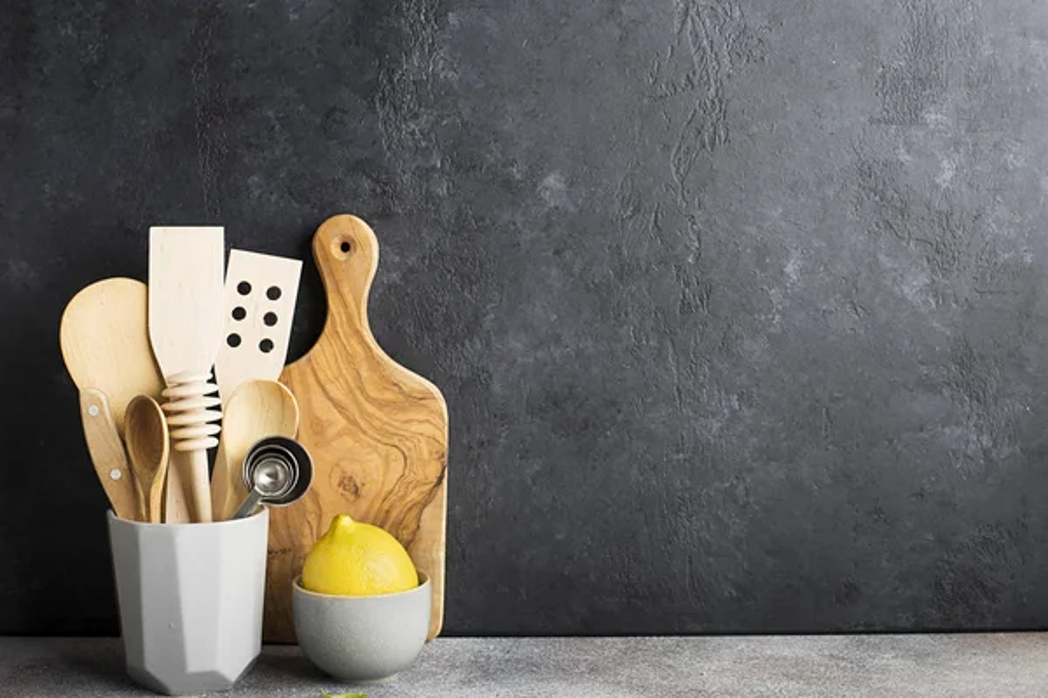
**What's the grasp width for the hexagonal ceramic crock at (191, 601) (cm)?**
10.4 cm

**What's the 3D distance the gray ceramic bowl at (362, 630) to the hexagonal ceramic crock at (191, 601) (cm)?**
10.6 cm

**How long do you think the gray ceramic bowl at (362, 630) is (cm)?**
8.1 cm

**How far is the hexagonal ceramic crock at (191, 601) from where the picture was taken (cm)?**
111.0 cm

